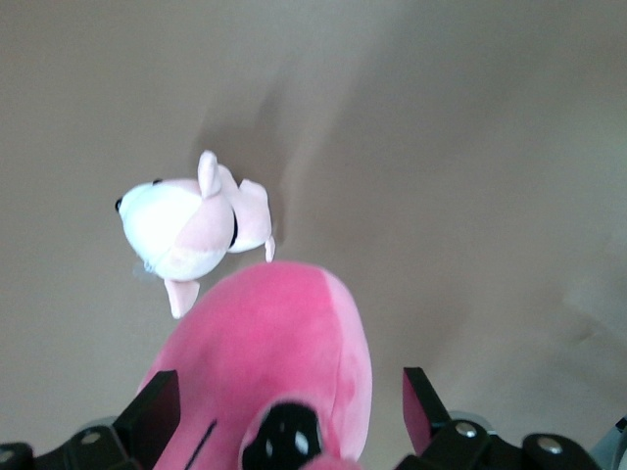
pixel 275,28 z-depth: 0.450 m
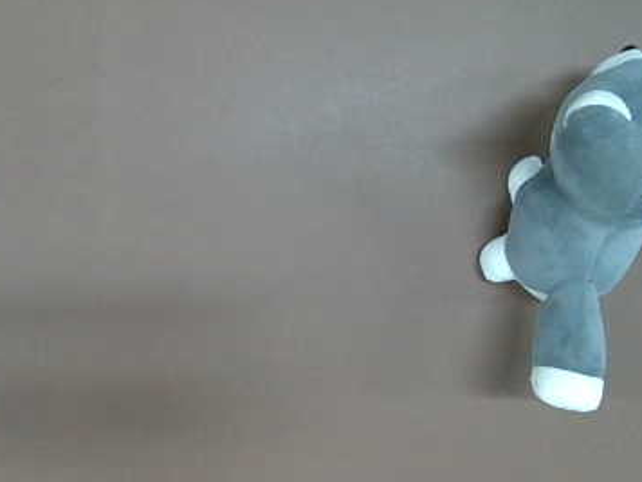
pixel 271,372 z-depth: 0.633 m
